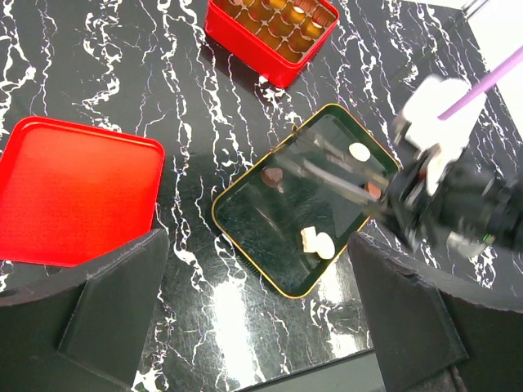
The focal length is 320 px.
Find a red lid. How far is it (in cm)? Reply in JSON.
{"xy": [78, 184], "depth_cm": 41.0}
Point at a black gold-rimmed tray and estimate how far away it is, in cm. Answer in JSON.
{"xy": [260, 216], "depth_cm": 46.9}
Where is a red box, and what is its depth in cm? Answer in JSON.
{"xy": [231, 34], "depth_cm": 52.1}
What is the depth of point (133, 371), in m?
0.111
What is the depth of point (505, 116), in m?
0.740
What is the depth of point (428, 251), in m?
0.548
